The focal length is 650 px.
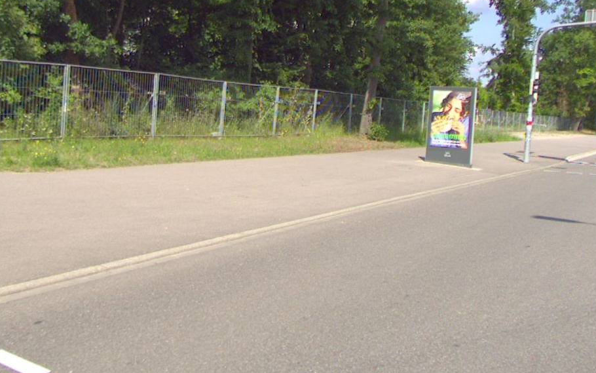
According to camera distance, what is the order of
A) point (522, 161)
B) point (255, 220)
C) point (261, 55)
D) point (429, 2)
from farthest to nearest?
point (429, 2)
point (261, 55)
point (522, 161)
point (255, 220)

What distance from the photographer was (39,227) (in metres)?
7.18

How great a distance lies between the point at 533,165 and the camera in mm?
24793

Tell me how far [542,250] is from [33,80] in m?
16.5

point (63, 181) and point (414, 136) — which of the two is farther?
point (414, 136)

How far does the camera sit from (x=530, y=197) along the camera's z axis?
1405 cm

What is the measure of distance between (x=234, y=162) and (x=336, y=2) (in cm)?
1925

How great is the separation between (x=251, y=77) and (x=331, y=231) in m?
19.6

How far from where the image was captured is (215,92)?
23498mm

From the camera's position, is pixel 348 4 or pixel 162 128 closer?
pixel 162 128

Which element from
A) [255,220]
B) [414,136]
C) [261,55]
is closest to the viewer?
[255,220]

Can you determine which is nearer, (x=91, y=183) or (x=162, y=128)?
(x=91, y=183)

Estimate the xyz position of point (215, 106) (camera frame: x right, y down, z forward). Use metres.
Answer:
(-3.00, -2.77, 23.33)

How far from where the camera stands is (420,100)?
1655 inches

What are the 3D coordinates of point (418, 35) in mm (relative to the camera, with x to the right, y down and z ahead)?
(6543, -8034, 37067)

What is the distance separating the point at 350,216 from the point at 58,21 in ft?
39.4

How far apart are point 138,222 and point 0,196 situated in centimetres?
229

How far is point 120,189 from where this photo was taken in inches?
397

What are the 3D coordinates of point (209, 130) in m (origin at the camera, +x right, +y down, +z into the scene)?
(-2.97, -1.80, 21.59)

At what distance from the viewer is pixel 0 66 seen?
601 inches

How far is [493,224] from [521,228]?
1.18 ft

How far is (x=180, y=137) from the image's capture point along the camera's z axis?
19829mm

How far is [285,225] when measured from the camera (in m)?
8.77
